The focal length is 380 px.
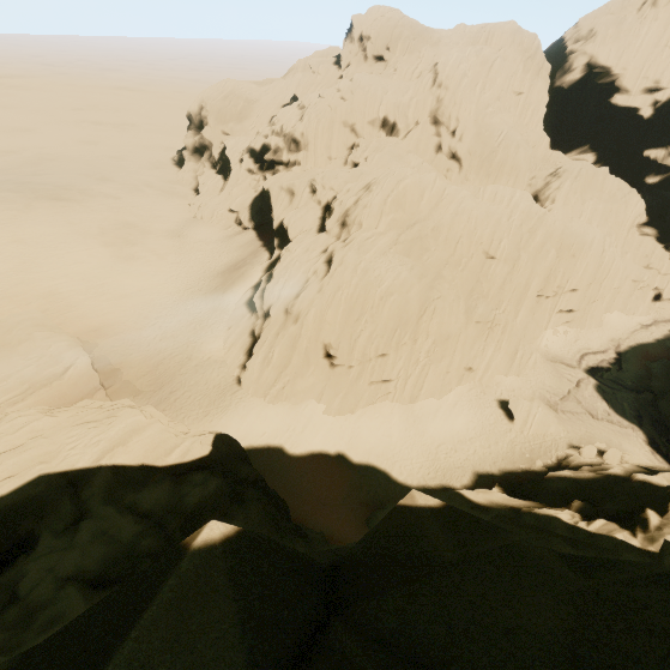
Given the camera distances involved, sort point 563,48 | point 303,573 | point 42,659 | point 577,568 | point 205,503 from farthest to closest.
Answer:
point 563,48
point 205,503
point 577,568
point 303,573
point 42,659

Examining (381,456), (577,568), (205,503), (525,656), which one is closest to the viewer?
(525,656)

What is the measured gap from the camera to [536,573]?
1.50 m

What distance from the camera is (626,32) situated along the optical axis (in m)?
47.3

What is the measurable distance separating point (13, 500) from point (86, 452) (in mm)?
2433

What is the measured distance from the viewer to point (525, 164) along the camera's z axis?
45524 millimetres

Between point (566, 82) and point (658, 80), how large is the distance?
10628mm

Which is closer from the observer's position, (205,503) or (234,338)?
(205,503)

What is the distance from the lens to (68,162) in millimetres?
79009

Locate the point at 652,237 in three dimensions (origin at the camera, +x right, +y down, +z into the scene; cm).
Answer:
(4141, -1266, 4794)

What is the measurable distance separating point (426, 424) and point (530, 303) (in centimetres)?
1991

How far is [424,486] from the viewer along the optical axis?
1126 inches

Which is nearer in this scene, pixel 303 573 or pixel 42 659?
pixel 42 659

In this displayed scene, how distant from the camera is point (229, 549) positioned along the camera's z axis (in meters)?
1.50

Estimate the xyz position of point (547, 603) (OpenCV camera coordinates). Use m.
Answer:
(0.76, 0.95, 1.35)

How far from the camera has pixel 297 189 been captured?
44.6 meters

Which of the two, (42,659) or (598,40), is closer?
(42,659)

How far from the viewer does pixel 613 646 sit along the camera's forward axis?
3.64 ft

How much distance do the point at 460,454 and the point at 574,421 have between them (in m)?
11.9

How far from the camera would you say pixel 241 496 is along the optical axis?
17472 mm

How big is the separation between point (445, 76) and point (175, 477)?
51912 mm

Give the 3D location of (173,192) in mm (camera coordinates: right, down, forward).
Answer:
(-27223, -24179, 65718)

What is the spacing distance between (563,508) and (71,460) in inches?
965
